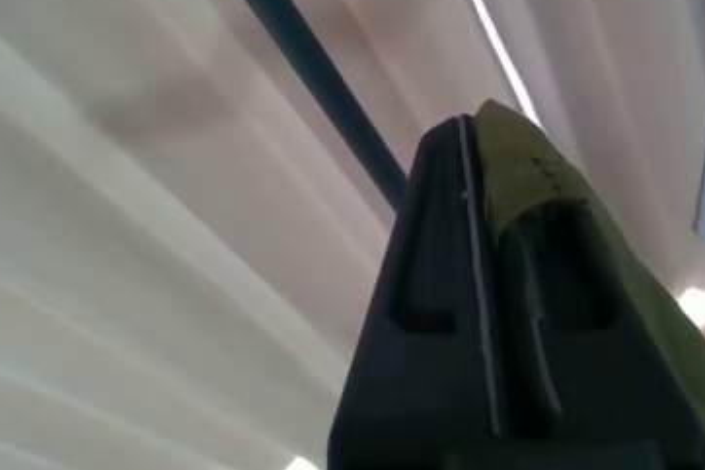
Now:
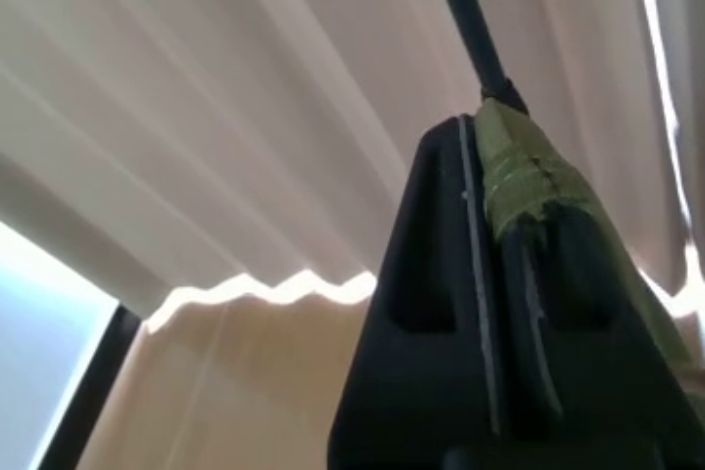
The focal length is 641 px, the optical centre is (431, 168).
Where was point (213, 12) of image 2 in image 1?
[48, 222]
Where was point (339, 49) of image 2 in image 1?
[208, 223]
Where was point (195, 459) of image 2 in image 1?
out of view
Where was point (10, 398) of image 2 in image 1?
out of view
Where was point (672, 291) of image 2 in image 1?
hidden
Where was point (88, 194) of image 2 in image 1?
out of view
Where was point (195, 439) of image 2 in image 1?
out of view
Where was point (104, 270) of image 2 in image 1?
out of view
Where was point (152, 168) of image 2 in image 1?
[5, 425]
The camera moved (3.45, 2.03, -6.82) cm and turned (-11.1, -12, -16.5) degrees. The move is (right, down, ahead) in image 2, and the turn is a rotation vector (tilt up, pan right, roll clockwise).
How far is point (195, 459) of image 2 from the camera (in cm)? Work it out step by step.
Match in image 1: out of view, so can't triangulate
Depth by eye ≈ 142.1 cm
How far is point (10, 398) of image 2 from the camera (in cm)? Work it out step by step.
Match in image 1: out of view, so can't triangulate
Depth by eye ≈ 141.3 cm
